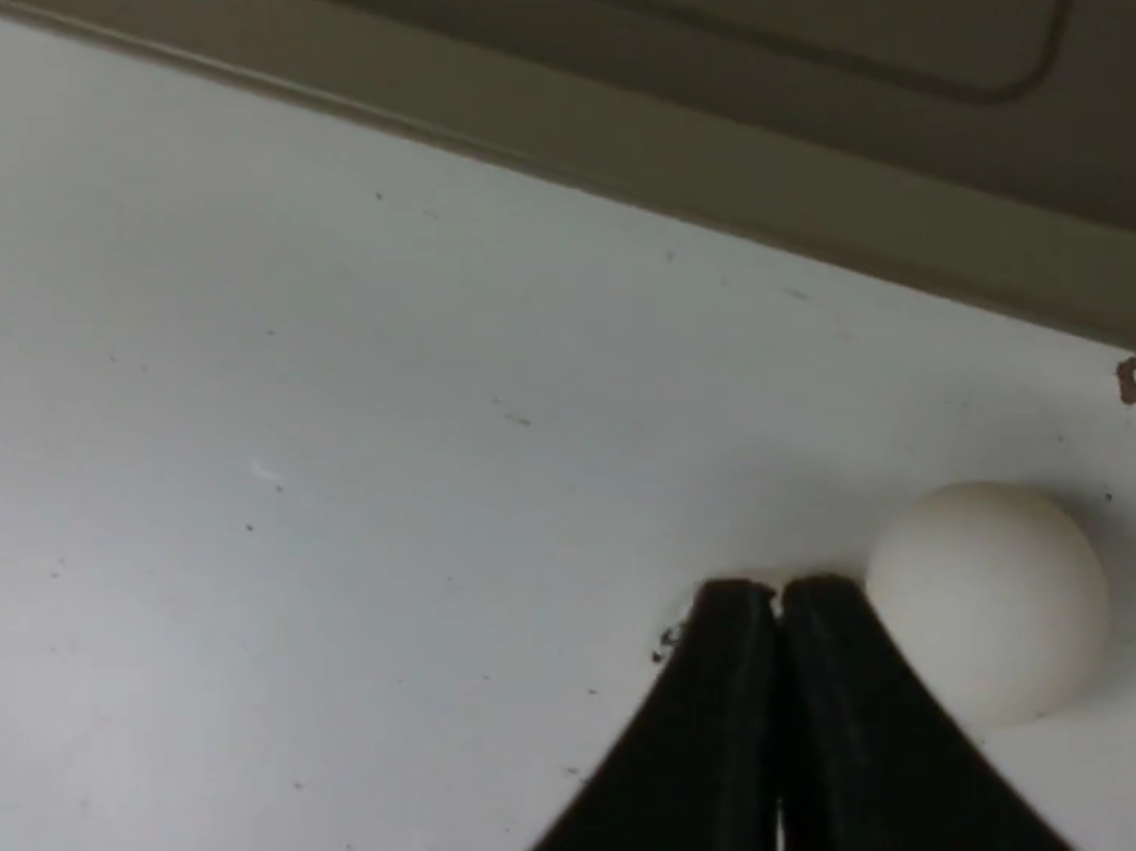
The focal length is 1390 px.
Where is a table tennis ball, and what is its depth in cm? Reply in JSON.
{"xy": [988, 580], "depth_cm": 22.8}
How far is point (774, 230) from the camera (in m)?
0.181
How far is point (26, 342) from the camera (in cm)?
27.0
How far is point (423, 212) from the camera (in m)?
0.276
